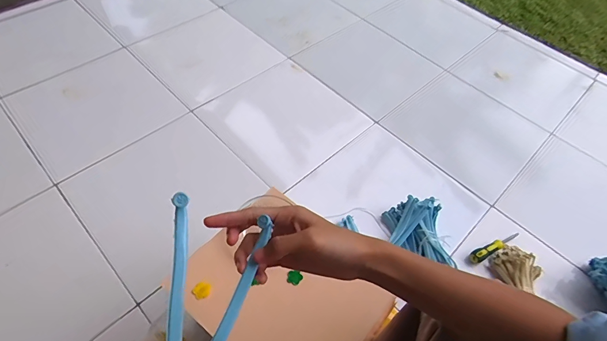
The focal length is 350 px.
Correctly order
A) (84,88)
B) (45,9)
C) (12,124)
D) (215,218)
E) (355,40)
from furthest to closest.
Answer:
(355,40) → (45,9) → (84,88) → (12,124) → (215,218)

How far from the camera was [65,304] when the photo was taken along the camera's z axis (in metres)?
0.796

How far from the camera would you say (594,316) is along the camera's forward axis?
0.965 feet

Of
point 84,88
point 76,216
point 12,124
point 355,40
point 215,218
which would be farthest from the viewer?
point 355,40

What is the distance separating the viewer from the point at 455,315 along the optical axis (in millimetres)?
323

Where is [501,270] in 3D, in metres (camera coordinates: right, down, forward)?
(0.443, 0.223, 0.791)

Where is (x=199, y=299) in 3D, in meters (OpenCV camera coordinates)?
(-0.152, 0.189, 0.518)

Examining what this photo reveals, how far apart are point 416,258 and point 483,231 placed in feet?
2.198

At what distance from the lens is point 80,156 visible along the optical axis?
95.0 centimetres

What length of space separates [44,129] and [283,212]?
97.3 cm

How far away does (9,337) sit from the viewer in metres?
0.738

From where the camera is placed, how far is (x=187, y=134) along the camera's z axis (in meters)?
0.939

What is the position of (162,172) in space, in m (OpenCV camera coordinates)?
(-0.375, 0.005, 0.939)

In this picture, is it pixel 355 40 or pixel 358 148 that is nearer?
pixel 358 148

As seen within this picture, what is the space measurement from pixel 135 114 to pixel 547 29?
2023 mm

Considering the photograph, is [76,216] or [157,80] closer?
[76,216]

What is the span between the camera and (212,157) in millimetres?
944

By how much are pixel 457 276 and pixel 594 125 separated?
1179 millimetres

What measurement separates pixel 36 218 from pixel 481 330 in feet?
3.117

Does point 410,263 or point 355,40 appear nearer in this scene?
point 410,263

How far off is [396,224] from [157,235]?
61.4cm

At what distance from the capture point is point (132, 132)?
3.252 ft

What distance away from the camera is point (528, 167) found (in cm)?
118.4
